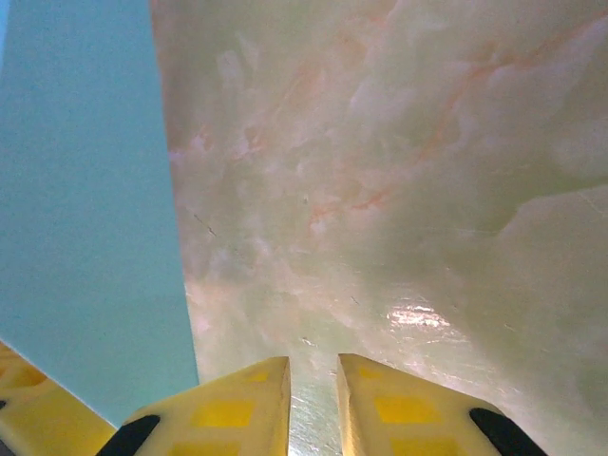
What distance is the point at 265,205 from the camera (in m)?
0.14

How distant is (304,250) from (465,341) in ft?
0.19

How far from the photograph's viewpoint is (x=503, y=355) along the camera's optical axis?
0.300 ft

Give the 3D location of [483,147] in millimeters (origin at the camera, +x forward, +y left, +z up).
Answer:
(83, -40, 18)

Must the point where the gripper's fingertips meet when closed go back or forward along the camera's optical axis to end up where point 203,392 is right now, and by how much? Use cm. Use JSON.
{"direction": "back", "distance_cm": 2.1}

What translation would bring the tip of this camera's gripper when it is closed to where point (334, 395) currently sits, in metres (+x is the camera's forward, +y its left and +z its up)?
(0.046, -0.009, -0.027)

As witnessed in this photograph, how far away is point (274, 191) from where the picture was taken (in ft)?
0.44

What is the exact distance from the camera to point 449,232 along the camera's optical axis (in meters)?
0.09

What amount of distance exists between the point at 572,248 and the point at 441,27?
2.19 inches

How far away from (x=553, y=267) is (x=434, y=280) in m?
0.03

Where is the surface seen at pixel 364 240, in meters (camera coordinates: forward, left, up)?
(0.112, -0.017, -0.004)

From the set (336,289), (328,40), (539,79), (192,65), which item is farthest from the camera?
(192,65)

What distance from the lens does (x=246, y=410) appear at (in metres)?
0.07

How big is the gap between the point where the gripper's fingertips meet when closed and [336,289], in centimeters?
3.6

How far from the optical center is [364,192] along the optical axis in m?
0.11

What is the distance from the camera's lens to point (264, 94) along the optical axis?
12.5 centimetres

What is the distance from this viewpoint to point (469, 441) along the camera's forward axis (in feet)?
0.18

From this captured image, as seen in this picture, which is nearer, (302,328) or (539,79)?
(539,79)

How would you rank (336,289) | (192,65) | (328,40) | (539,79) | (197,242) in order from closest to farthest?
(539,79) → (328,40) → (336,289) → (192,65) → (197,242)

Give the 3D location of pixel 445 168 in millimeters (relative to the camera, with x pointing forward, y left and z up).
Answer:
(90, -34, 15)

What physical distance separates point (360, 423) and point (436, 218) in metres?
0.05

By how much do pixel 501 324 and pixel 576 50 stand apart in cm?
6.1

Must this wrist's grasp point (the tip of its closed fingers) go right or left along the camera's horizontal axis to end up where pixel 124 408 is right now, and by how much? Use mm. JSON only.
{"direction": "left", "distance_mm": 57}

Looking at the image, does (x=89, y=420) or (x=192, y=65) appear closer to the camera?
(x=89, y=420)

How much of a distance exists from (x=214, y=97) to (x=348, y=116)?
0.211ft

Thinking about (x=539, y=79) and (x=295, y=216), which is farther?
(x=295, y=216)

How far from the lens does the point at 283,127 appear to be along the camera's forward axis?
123 millimetres
